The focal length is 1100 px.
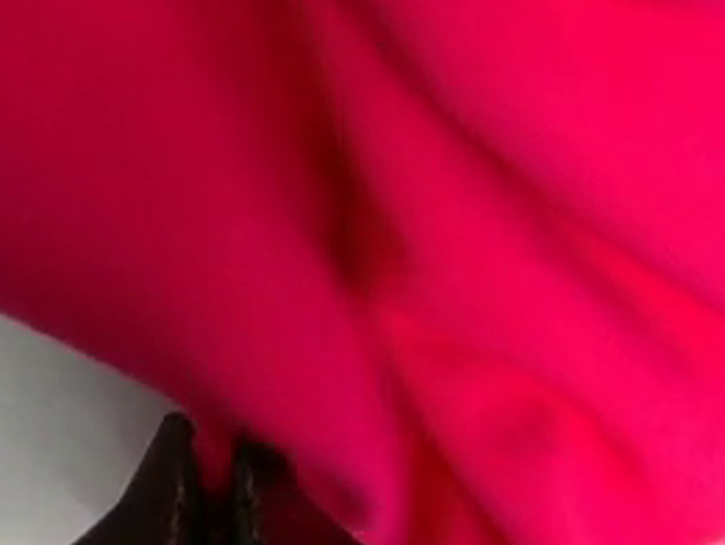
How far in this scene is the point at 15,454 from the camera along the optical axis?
0.151m

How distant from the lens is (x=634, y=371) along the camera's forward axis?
159 mm

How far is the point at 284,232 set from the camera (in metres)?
0.140

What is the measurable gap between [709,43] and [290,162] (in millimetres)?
55

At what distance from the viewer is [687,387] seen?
0.164m

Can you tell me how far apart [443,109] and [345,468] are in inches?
1.92

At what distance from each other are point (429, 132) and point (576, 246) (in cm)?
2.7

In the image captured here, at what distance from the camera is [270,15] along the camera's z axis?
0.433 feet

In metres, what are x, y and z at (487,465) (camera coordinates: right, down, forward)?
(0.017, 0.027, 0.158)

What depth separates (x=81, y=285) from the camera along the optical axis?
13.2 cm

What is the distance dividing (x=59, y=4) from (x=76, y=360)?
0.050m

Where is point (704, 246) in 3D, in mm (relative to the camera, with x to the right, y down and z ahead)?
(45, -3, 151)

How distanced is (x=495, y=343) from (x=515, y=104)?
0.111 ft

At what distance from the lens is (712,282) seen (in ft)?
0.505

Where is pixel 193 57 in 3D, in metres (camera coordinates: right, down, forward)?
(-0.020, -0.026, 0.129)

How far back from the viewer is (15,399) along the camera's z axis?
14.7cm

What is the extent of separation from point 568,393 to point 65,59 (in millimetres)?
83

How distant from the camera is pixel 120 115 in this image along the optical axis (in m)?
0.127
